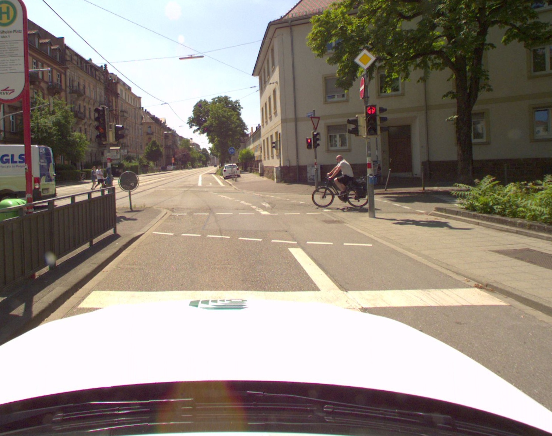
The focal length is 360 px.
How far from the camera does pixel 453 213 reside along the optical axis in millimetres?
9863

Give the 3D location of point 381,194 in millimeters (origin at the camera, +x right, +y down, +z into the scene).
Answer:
(4514, -1104, 16987)

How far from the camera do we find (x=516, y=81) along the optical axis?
1917 cm

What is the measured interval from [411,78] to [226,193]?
12.3 m

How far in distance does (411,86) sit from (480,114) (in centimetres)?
356

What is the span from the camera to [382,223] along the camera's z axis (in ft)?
31.0

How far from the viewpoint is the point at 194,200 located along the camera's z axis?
14808 millimetres

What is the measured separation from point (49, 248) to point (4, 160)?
10.7 metres

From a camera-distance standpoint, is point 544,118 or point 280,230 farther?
point 544,118

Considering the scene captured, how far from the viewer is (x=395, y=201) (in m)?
13.5

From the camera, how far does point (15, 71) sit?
12.7 ft

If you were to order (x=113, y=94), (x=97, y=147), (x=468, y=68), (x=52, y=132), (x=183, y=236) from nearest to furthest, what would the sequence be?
(x=183, y=236)
(x=468, y=68)
(x=52, y=132)
(x=97, y=147)
(x=113, y=94)

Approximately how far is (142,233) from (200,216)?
2905mm

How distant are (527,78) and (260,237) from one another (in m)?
18.1

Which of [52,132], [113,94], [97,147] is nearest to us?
[52,132]

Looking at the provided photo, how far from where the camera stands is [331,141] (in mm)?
23090

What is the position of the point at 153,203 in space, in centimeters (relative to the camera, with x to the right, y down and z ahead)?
(-486, -52, 1356)

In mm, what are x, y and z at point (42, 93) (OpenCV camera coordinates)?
(-28929, -14892, 38345)

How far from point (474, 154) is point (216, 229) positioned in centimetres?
1702

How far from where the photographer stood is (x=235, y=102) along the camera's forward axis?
201 feet

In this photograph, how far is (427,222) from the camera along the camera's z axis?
9307 millimetres

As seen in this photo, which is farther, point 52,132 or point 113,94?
point 113,94

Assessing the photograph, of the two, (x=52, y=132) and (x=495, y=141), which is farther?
(x=52, y=132)
